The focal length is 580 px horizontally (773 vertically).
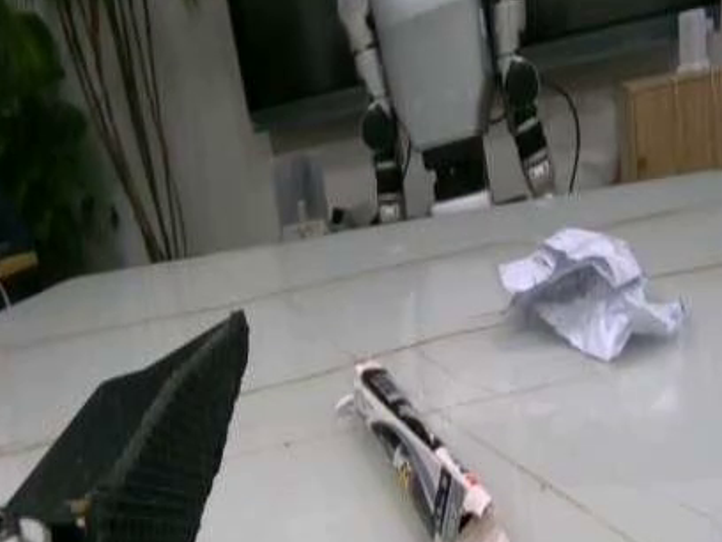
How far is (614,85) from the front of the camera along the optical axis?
2257 millimetres

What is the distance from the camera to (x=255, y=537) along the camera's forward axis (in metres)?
0.347

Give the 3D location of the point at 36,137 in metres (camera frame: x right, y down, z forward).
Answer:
(-1.454, -0.445, 2.829)

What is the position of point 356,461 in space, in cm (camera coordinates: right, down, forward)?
(-0.2, 9.8, 39.0)

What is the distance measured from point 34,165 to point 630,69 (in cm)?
262.1

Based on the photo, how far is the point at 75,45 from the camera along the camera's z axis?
2.744m

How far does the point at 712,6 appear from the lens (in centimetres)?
198.1

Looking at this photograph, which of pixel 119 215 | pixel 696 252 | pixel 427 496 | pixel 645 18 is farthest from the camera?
pixel 119 215

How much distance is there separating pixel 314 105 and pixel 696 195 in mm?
2030

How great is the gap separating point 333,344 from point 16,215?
98.14 inches

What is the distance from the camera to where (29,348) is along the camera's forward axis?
87.7 centimetres

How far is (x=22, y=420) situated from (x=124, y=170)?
230.8cm

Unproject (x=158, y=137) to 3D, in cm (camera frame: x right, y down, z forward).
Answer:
(-99.7, -49.3, 306.0)

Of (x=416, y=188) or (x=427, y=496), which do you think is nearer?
(x=427, y=496)

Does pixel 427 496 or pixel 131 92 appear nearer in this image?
pixel 427 496

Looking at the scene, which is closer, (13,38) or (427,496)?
(427,496)

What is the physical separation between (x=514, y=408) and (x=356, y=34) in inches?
33.71

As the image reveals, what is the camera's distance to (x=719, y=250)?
54.0 cm

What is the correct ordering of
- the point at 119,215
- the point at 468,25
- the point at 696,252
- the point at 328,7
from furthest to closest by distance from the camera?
1. the point at 119,215
2. the point at 328,7
3. the point at 468,25
4. the point at 696,252

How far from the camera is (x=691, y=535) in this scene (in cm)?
25.1

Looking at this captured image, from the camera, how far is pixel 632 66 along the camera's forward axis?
222.1 centimetres

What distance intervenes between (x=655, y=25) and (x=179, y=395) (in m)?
2.379

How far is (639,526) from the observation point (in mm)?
266
